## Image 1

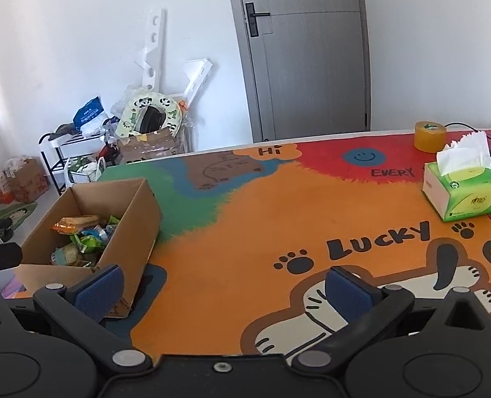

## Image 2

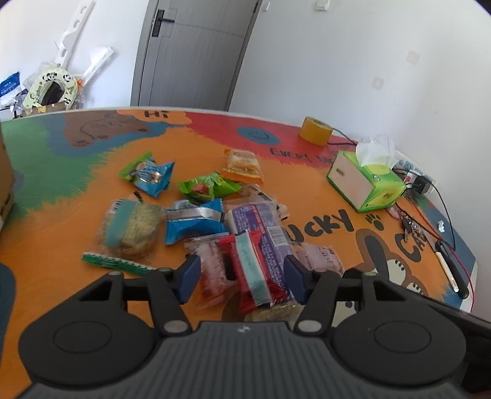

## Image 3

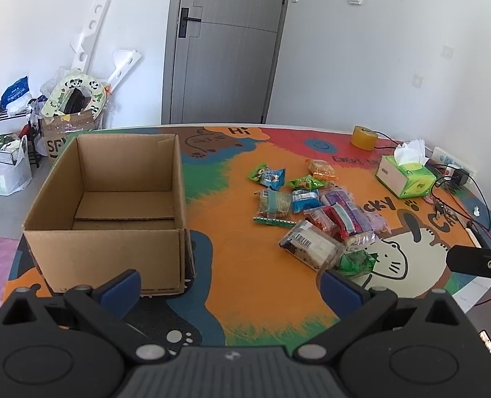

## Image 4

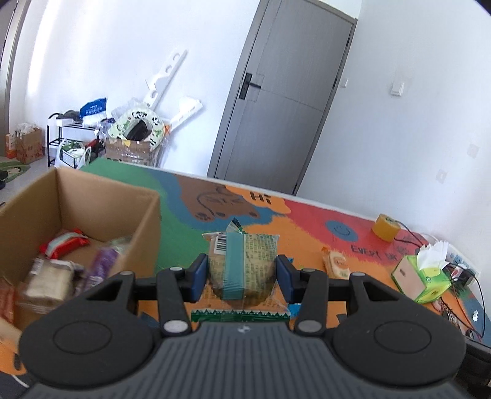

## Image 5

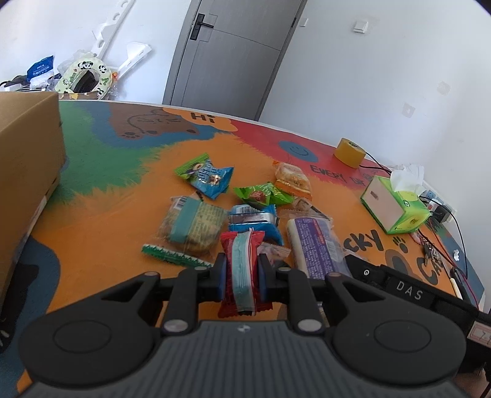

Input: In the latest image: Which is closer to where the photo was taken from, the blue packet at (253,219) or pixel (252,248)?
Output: Pixel (252,248)
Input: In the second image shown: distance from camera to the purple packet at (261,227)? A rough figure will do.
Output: Approx. 196 millimeters
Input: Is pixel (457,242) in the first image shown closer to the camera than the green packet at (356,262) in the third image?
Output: No
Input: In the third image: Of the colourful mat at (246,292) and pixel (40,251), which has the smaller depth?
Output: Pixel (40,251)
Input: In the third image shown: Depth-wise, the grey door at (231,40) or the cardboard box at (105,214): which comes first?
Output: The cardboard box
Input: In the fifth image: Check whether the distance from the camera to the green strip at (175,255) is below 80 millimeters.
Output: No
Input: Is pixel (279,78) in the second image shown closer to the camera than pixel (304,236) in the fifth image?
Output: No
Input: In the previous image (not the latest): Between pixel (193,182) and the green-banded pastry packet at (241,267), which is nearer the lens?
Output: The green-banded pastry packet at (241,267)
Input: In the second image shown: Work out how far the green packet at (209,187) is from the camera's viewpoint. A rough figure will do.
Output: Approx. 235 millimeters
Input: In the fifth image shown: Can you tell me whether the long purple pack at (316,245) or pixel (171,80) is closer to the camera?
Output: The long purple pack at (316,245)
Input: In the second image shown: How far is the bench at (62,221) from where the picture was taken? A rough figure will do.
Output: Approx. 170 millimeters
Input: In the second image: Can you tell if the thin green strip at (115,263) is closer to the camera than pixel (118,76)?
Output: Yes
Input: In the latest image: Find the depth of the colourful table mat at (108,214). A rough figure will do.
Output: Approx. 187 millimeters
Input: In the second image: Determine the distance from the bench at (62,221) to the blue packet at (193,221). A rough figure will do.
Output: Approx. 135 millimeters
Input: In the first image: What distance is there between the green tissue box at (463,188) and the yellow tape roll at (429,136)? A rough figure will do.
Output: Approx. 256 millimeters
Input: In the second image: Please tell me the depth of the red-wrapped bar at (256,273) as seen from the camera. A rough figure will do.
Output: Approx. 149 millimeters
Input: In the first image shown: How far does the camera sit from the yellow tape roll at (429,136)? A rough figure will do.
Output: Approx. 607 millimeters
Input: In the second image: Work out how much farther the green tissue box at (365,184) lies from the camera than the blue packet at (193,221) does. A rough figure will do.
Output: Approx. 120 millimeters
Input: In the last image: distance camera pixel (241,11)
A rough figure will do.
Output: Approx. 1292 millimeters
